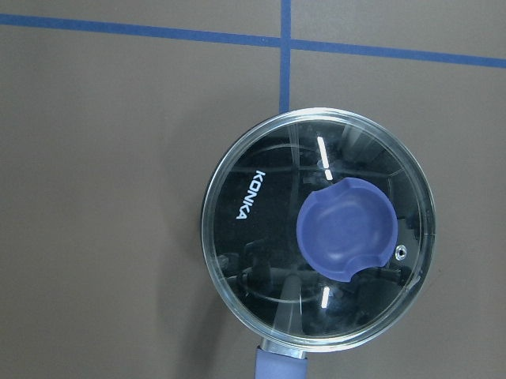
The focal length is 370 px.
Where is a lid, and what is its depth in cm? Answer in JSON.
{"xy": [319, 233], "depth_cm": 22.1}
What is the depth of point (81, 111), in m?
0.333
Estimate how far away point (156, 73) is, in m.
0.344
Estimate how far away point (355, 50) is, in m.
0.371
